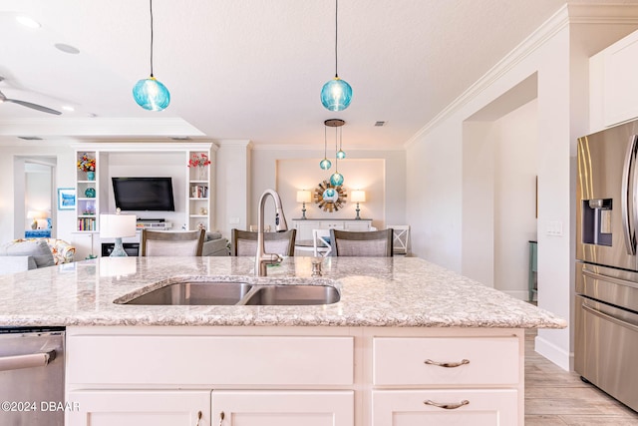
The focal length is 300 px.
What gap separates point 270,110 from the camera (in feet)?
13.7

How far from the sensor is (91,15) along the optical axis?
2168 millimetres

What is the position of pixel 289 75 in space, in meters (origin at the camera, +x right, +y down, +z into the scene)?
(-0.30, -1.42, 3.11)

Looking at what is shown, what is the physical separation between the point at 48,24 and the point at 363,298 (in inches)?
121

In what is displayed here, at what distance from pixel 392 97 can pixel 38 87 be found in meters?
4.46

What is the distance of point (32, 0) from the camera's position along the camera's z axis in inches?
79.6

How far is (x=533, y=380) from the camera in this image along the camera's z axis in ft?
6.68

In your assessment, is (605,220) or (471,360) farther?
(605,220)

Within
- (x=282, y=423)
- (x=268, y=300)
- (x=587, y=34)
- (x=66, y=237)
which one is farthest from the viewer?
(x=66, y=237)

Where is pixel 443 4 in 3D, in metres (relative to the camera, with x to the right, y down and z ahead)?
(0.85, -1.43, 2.07)

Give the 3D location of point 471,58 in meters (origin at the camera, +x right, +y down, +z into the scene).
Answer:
(1.40, -1.42, 2.78)

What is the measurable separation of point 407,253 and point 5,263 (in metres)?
5.29

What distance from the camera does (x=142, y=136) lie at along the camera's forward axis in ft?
17.7

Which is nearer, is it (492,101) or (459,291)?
(459,291)

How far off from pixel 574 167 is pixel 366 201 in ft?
14.8

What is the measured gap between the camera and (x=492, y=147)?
370 centimetres

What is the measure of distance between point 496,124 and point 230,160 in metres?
4.55

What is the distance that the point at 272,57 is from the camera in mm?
2770

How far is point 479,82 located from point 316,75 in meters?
1.74

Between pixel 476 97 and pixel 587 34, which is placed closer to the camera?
pixel 587 34

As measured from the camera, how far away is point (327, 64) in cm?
289

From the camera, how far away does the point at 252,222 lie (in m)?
6.46

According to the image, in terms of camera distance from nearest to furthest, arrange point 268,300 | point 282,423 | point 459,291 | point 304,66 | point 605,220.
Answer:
point 282,423
point 459,291
point 268,300
point 605,220
point 304,66
